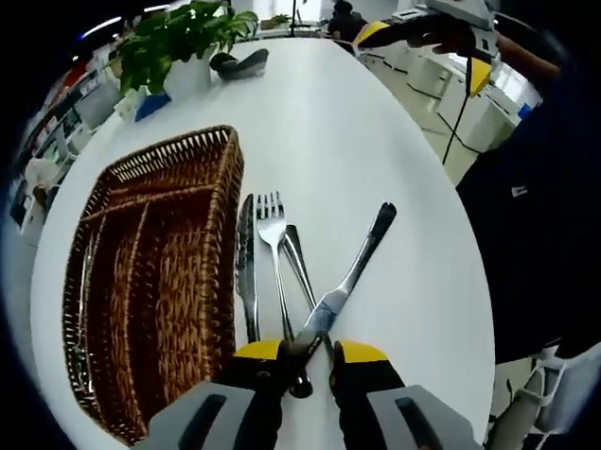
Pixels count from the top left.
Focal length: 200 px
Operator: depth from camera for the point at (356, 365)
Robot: about 2.7 in
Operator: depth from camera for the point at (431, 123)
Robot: about 60.7 in
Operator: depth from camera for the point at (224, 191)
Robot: about 6.4 in
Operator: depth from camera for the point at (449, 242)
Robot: about 7.3 in
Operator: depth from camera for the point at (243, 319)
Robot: about 6.0 in
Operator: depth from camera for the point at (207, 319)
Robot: about 4.3 in
